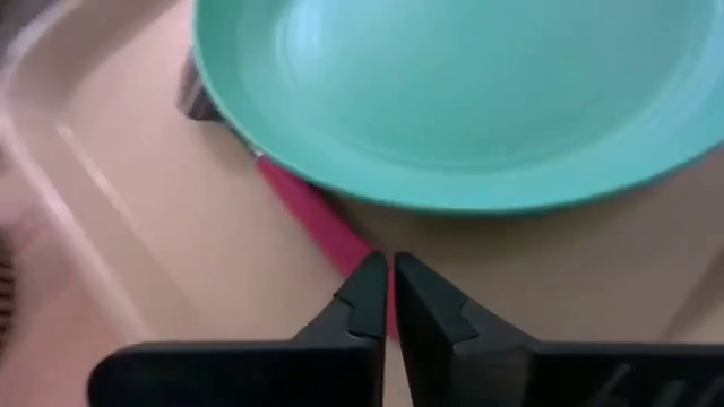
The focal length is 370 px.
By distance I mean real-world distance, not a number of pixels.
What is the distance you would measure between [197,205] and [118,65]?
119 millimetres

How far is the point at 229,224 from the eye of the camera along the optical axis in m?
0.165

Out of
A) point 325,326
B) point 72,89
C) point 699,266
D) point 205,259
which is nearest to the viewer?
point 325,326

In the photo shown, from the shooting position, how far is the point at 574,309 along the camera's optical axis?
12.9 cm

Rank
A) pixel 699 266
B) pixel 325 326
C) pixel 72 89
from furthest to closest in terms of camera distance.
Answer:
pixel 72 89 > pixel 699 266 > pixel 325 326

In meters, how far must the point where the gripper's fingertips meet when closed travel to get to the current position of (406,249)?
0.039

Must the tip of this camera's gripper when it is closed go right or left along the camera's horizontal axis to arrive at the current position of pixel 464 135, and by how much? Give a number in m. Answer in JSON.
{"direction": "right", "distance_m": 0.032}

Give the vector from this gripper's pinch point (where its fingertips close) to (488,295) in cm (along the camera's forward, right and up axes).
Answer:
(2.7, 3.6, -1.4)

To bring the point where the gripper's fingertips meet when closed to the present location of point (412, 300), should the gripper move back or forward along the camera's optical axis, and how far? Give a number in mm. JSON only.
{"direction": "back", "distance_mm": 31}

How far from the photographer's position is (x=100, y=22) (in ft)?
0.745

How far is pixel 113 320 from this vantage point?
0.159 meters

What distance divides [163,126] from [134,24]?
0.090m

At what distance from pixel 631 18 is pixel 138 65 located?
0.840 feet

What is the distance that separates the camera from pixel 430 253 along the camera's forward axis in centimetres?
14.6

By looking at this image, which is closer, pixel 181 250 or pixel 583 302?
pixel 583 302

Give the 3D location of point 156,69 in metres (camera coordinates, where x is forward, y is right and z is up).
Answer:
(0.211, -0.121, 0.080)

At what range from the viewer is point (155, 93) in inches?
8.03

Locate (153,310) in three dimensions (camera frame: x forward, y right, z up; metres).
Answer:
(0.151, -0.088, -0.043)

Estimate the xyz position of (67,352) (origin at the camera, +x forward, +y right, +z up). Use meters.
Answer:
(0.156, -0.128, -0.063)

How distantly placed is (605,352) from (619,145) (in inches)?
5.06

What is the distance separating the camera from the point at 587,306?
129 millimetres

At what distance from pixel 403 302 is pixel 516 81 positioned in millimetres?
119

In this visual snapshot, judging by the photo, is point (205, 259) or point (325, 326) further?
point (205, 259)

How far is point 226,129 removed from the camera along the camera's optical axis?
187 millimetres

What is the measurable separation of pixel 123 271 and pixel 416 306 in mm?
143

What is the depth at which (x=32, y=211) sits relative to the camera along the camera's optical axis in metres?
0.188
